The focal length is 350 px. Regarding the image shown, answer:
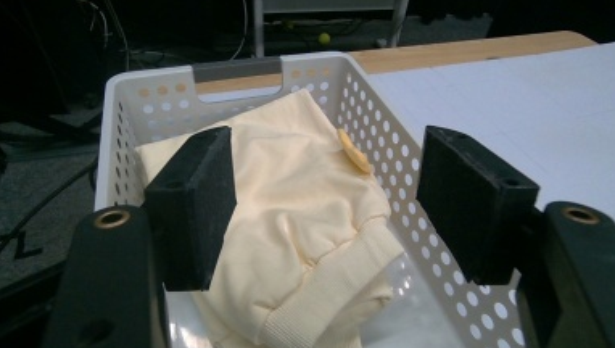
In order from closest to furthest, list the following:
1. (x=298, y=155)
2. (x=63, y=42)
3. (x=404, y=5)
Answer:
(x=298, y=155)
(x=63, y=42)
(x=404, y=5)

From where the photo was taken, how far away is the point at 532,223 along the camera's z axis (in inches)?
3.01

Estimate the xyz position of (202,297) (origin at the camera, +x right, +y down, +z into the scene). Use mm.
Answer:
(-65, 76, 214)

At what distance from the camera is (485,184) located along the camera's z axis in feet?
0.260

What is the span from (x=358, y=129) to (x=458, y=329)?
0.181 meters

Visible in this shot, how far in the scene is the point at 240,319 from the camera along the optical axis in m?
0.189

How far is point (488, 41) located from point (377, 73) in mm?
279

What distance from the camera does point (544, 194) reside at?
1.101ft

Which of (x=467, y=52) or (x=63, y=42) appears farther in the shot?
(x=63, y=42)

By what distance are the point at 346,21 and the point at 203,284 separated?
7.212ft

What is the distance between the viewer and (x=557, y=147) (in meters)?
0.388

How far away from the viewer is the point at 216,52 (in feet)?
5.484

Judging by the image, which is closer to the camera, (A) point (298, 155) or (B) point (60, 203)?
(A) point (298, 155)

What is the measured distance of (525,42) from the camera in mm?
612

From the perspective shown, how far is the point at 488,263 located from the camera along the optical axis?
8.0cm

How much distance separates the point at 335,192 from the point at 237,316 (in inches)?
4.33

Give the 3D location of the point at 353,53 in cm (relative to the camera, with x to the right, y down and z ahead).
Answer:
(7.1, -18.5, 54.0)

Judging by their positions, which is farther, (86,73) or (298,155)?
(86,73)

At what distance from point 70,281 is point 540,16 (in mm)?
1497

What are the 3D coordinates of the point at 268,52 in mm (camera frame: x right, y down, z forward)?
(-198, -611, 1761)

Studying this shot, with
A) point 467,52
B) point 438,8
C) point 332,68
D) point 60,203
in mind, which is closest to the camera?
point 332,68

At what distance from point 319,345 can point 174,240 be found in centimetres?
15.8

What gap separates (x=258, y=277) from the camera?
19.5cm
